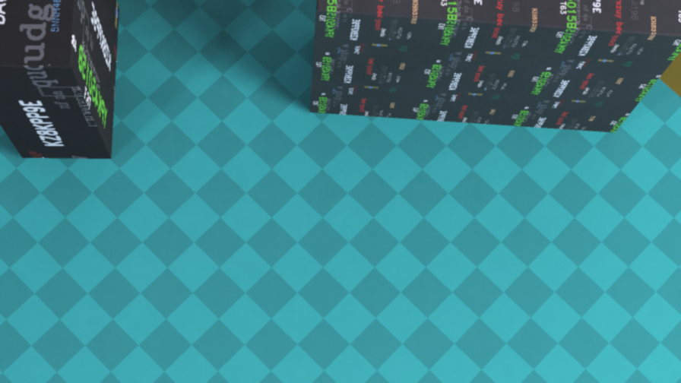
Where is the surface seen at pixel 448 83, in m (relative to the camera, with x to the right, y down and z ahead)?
(0.065, -0.065, 0.721)

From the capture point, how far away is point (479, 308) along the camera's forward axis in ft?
2.46

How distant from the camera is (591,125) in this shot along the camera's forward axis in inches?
30.52

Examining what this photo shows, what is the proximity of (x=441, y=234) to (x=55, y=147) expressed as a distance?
250mm

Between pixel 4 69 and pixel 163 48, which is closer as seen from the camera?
pixel 4 69

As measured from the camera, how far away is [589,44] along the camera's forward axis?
65.5 cm

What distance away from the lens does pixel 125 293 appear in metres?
0.74

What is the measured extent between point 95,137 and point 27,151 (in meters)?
0.05

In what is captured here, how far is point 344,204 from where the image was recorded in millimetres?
764

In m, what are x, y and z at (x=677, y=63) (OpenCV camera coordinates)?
(0.442, -0.168, 1.558)

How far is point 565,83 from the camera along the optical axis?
711 millimetres

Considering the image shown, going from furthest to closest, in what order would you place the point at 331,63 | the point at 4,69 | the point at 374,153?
1. the point at 374,153
2. the point at 331,63
3. the point at 4,69

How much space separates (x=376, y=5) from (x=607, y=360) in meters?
0.28

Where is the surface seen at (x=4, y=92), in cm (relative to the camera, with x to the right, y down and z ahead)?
(-18.4, -5.4, 65.2)

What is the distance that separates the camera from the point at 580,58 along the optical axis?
2.209 ft

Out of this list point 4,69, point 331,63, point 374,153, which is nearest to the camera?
point 4,69

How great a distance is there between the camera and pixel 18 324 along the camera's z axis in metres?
0.73

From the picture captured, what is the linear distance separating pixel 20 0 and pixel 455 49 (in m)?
0.24

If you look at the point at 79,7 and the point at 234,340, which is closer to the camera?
the point at 79,7

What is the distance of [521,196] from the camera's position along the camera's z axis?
0.77 metres

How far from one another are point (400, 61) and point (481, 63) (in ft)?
0.15

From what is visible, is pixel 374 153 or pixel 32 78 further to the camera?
pixel 374 153

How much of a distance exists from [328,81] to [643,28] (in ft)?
0.63
